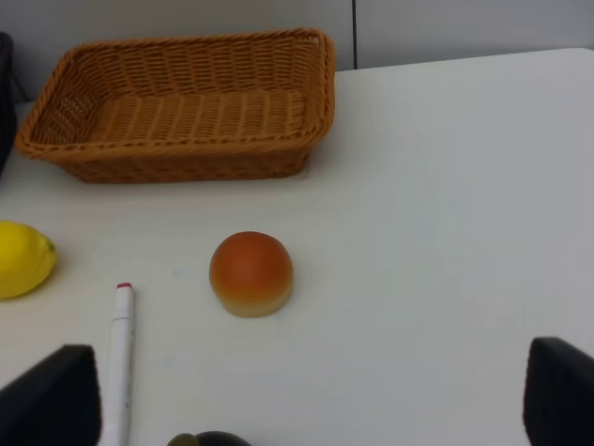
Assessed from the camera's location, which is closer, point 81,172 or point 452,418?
point 452,418

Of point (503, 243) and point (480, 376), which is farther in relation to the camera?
point (503, 243)

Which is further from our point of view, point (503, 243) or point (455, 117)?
point (455, 117)

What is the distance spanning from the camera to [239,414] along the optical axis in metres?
0.392

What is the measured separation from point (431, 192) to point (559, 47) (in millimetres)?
300

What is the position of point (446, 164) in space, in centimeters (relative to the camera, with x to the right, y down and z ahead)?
(14.1, -5.5, 54.1)

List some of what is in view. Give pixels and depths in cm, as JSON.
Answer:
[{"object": "round peach", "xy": [251, 274], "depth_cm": 40.8}]

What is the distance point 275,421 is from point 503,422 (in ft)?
0.490

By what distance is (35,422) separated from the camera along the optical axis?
9.4cm

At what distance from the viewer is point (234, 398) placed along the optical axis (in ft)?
1.314

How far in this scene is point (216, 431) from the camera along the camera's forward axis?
1.187 ft

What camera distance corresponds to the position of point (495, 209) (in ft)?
1.638

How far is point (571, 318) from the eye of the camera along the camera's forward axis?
0.423 m

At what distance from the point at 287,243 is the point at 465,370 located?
176mm

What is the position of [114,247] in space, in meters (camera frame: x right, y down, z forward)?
(-0.159, 0.021, 0.501)

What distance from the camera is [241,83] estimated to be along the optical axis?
645mm

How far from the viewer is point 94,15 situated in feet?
2.133

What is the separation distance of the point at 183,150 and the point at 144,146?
34mm
